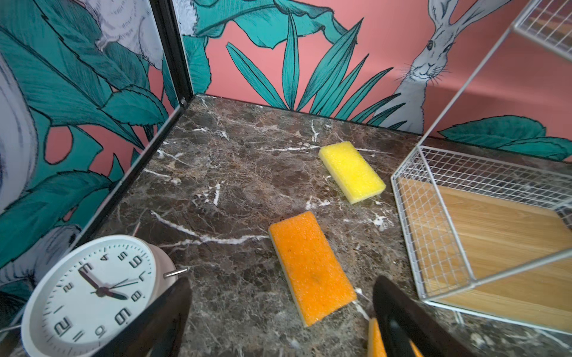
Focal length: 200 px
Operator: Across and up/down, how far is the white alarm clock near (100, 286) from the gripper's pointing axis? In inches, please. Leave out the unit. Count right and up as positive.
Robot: (-6.8, -3.6)
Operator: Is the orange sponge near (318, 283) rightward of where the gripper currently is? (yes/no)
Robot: Yes.
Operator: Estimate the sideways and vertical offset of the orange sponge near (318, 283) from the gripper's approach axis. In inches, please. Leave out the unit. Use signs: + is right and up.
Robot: (1.8, -5.2)
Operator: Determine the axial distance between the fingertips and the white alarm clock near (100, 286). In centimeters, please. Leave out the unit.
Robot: 6.3
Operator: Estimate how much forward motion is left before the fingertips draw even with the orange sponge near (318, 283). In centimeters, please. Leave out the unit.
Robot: 9.6
